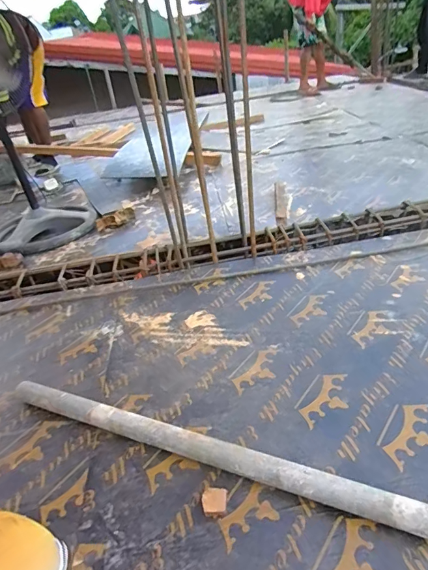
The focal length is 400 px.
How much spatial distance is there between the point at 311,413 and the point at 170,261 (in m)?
0.792

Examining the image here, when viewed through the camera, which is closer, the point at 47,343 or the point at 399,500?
the point at 399,500

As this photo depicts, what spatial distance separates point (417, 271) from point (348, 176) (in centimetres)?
87.2

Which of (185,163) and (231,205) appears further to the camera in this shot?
(185,163)

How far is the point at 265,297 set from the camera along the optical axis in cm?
118.8

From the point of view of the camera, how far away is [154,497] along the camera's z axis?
71.1 cm

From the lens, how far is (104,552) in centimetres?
64.7

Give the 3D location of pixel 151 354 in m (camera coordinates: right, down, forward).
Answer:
(-0.162, 0.184, 1.039)

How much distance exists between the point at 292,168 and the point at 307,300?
1.223 m

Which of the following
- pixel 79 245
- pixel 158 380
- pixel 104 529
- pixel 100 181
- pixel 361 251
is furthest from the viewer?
pixel 100 181

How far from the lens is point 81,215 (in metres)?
1.802

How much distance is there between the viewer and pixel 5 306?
1.324 metres

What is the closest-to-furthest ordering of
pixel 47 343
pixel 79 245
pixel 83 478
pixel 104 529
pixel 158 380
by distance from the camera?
pixel 104 529, pixel 83 478, pixel 158 380, pixel 47 343, pixel 79 245

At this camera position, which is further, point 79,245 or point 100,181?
point 100,181

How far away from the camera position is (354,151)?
7.293 ft

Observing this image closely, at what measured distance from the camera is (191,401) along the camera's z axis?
0.887 m

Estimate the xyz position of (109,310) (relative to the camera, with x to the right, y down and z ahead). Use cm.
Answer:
(-31.7, 8.0, 122.8)

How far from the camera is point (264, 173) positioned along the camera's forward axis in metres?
2.086

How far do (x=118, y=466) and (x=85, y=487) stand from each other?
0.218ft

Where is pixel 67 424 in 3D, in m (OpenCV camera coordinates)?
(-0.321, 0.308, 0.877)

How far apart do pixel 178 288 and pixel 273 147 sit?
156.9cm

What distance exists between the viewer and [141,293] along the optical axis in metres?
1.277

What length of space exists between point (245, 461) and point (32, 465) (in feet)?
1.448
